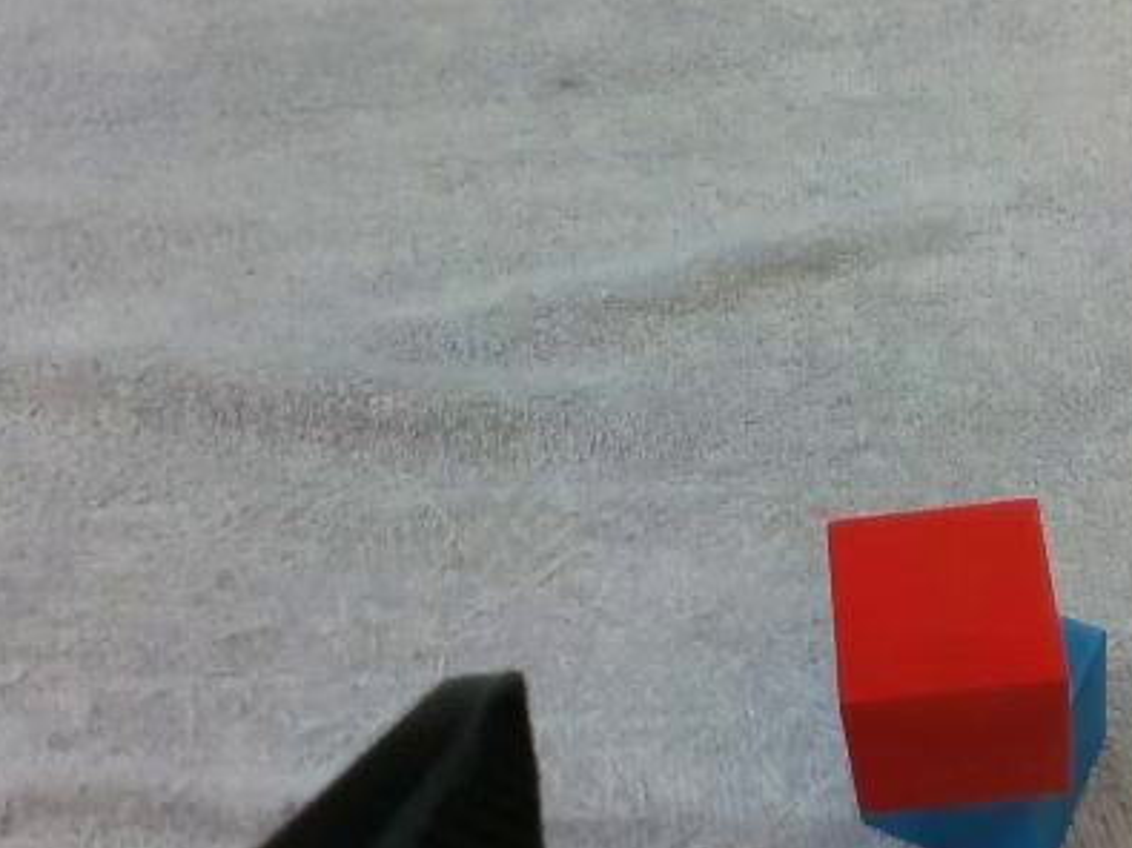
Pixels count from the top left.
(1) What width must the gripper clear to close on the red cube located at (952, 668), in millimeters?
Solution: 38mm.
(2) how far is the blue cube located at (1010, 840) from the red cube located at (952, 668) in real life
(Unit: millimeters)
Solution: 55mm.
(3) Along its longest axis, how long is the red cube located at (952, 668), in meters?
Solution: 0.053m.
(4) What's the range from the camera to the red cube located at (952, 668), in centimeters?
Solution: 29.6cm.
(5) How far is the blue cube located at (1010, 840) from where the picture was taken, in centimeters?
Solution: 33.4cm.
